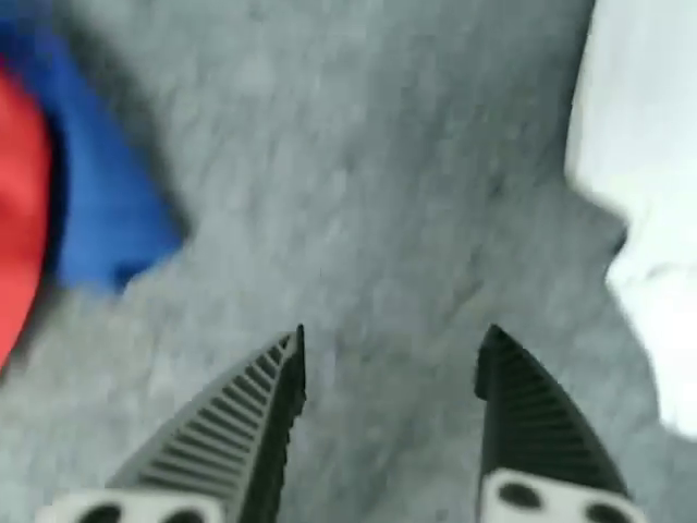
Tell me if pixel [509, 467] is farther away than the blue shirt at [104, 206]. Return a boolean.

False

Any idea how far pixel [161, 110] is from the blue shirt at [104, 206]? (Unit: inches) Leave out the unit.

1.6

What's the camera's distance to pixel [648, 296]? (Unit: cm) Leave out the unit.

21.0

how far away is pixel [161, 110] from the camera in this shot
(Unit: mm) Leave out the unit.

172

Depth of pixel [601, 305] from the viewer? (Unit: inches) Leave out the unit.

8.4

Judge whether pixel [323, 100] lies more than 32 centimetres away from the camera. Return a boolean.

False

